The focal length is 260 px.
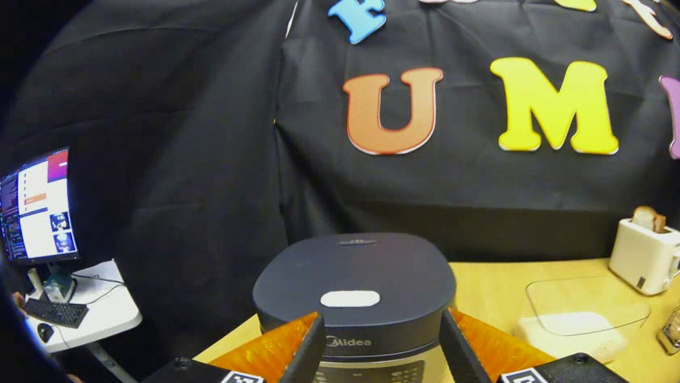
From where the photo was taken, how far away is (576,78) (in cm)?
35.6

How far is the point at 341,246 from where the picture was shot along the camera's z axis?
0.328m

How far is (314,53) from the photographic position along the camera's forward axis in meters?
0.820

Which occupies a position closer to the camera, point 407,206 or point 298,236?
point 407,206

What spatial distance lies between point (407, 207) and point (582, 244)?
20.57 inches

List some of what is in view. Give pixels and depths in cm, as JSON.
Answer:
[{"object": "rice cooker", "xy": [356, 296], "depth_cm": 18.8}]

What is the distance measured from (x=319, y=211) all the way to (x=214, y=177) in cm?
36.8

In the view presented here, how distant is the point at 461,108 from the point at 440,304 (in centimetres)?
58.1

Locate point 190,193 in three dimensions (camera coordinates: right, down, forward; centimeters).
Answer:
(-47.1, -0.1, 70.4)

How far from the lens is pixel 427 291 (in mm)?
185

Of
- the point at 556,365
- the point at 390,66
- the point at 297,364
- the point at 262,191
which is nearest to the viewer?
the point at 556,365

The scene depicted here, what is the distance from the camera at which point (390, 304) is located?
0.171 meters

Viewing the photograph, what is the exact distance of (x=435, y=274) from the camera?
0.214 meters

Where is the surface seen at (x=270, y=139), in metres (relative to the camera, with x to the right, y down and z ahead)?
(-0.248, -0.205, 0.863)

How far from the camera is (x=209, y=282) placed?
72.3 cm

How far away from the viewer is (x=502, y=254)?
567mm

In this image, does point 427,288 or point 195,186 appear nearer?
point 427,288

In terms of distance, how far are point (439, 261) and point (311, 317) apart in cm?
16.1
